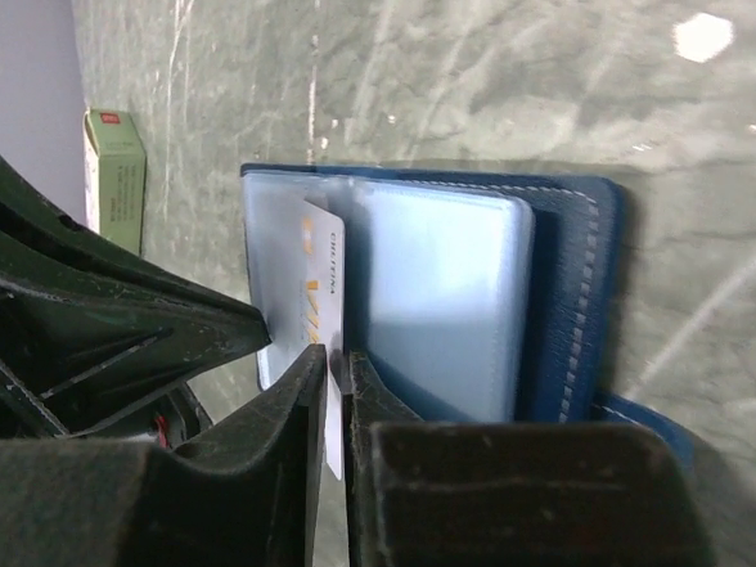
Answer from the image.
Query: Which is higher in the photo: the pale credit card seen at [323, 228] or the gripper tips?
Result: The pale credit card seen at [323, 228].
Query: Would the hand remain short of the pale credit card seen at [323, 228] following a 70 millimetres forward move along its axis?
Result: Nope.
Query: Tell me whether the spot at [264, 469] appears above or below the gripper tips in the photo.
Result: Below.
